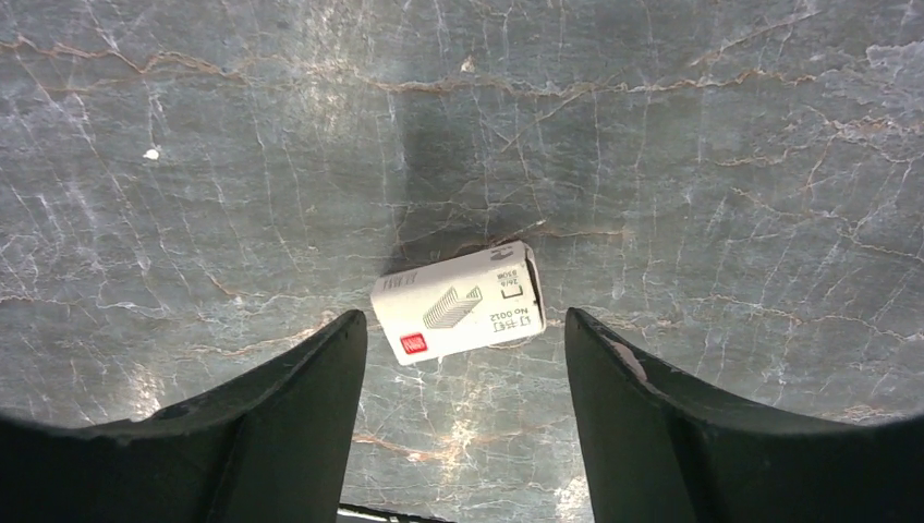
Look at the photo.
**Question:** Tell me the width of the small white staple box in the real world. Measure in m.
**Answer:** 0.03 metres

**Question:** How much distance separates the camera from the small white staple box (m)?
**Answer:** 0.16 metres

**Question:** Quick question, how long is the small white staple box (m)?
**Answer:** 0.06 metres

